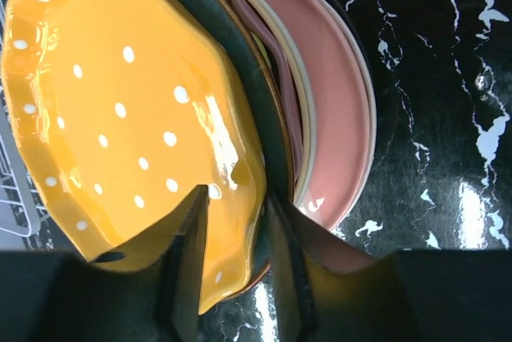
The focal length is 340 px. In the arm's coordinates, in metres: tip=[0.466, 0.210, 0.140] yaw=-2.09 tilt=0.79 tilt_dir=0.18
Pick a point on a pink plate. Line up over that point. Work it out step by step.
Pink plate: at (344, 129)
Going straight down, the gripper lands at: (235, 191)
Error right in the picture ≈ 0.024 m
Error up in the picture ≈ 0.014 m
Picture right, in the arm's axes = (cos(yaw), sin(yaw)) = (cos(-2.09), sin(-2.09)) = (-0.496, -0.868)
Picture up, in the arm's axes = (-sin(yaw), cos(yaw)) = (0.868, -0.496)
Move = error right · picture right + error up · picture up = 0.024 · (-0.496, -0.868) + 0.014 · (0.868, -0.496) = (0.000, -0.028) m
Goal = tip + move = (0.466, 0.210) + (0.000, -0.028) = (0.466, 0.182) m
Distance to move = √(0.000² + (-0.028)²) = 0.028 m
Lined up already (within 0.02 m)? 0.028 ≥ 0.02, so no
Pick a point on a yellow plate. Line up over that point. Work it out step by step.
Yellow plate: at (128, 104)
Going straight down, the gripper lands at: (235, 191)
Error right in the picture ≈ -0.069 m
Error up in the picture ≈ 0.032 m
Picture right, in the arm's axes = (cos(yaw), sin(yaw)) = (cos(-2.09), sin(-2.09)) = (-0.496, -0.868)
Picture up, in the arm's axes = (-sin(yaw), cos(yaw)) = (0.868, -0.496)
Move = error right · picture right + error up · picture up = -0.069 · (-0.496, -0.868) + 0.032 · (0.868, -0.496) = (0.062, 0.044) m
Goal = tip + move = (0.466, 0.210) + (0.062, 0.044) = (0.528, 0.254) m
Distance to move = √(0.062² + 0.044²) = 0.076 m
Lined up already (within 0.02 m)? 0.076 ≥ 0.02, so no
